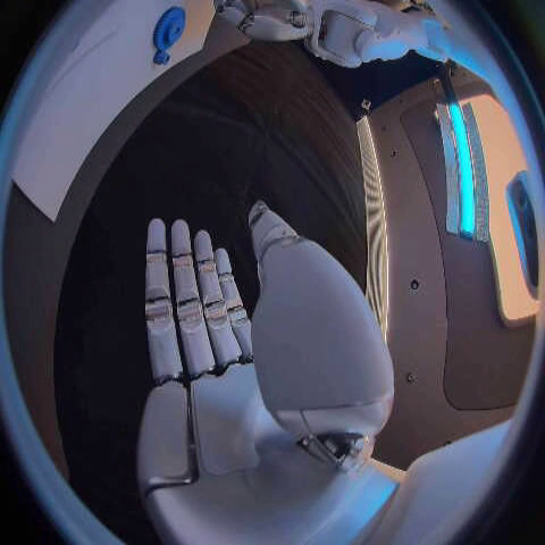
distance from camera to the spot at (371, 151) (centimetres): 144.7
